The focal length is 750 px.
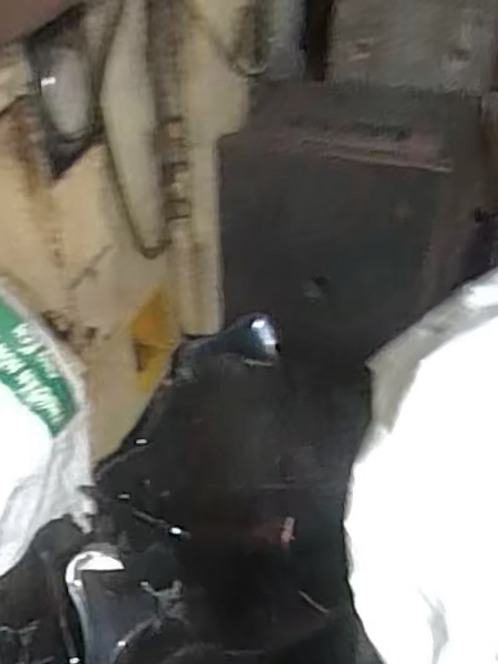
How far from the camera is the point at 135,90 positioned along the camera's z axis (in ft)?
3.647

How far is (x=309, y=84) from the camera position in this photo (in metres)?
1.436

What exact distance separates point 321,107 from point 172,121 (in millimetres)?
337

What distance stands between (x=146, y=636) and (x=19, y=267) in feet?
1.654

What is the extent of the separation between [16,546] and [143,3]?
0.715 meters

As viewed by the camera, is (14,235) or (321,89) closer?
(14,235)

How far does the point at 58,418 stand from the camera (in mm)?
979

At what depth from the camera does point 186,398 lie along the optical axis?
1322mm

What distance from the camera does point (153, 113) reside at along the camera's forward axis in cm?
118.2

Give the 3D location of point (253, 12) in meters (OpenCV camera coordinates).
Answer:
(0.002, -0.480, 1.308)

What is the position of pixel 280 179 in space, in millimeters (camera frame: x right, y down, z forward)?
(48, -240, 1341)

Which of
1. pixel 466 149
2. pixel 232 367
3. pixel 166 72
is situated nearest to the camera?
pixel 166 72

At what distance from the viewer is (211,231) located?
1.371m

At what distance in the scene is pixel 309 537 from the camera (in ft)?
3.178

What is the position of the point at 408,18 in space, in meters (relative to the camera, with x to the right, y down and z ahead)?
(0.253, -0.487, 1.367)

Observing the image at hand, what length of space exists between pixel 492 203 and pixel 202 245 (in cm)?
59.9

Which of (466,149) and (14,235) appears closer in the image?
(14,235)

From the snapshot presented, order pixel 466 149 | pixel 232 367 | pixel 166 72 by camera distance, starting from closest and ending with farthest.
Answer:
pixel 166 72, pixel 232 367, pixel 466 149

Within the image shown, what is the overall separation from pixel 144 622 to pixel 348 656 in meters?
0.252

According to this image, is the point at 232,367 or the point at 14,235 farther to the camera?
the point at 232,367

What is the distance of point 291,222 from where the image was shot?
137.3 cm

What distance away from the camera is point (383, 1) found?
53.70 inches

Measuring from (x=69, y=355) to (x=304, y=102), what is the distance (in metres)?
0.660
